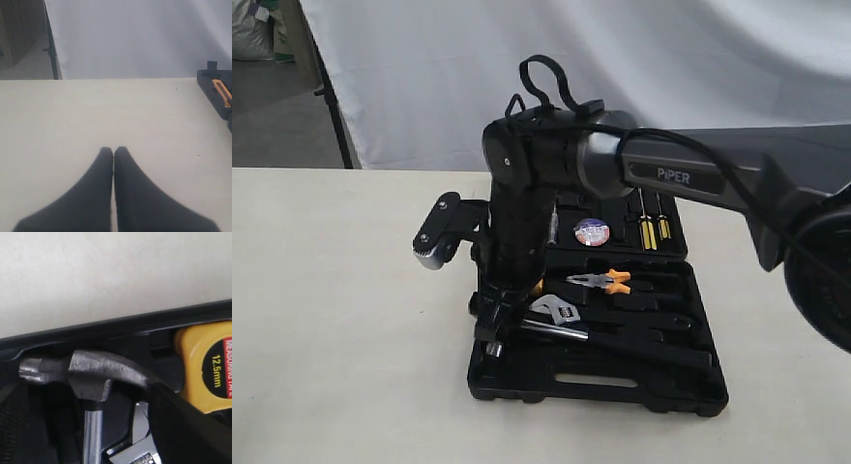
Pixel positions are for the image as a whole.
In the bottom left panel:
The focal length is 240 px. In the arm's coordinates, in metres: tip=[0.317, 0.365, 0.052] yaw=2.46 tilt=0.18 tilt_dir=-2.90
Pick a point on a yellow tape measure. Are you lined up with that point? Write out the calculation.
Yellow tape measure: pixel (214, 362)
Spot straight below the gripper: (82, 390)
Offset right in the picture ≈ 0.087 m
Offset up in the picture ≈ 0.012 m
Picture right, in the arm's axes = (cos(yaw), sin(yaw)) = (cos(2.46), sin(2.46)) = (-0.777, 0.630)
Picture up, in the arm's axes = (-sin(yaw), cos(yaw)) = (-0.630, -0.777)
Move = offset right · picture right + offset up · picture up = 0.087 · (-0.777, 0.630) + 0.012 · (-0.630, -0.777) = (-0.075, 0.045) m
New position = tip + move = (0.317, 0.365) + (-0.075, 0.045) = (0.242, 0.410) m
Length of the move = √((-0.075)² + 0.045²) = 0.087 m
Lined up (within 0.02 m)? 0.087 ≥ 0.02, so no
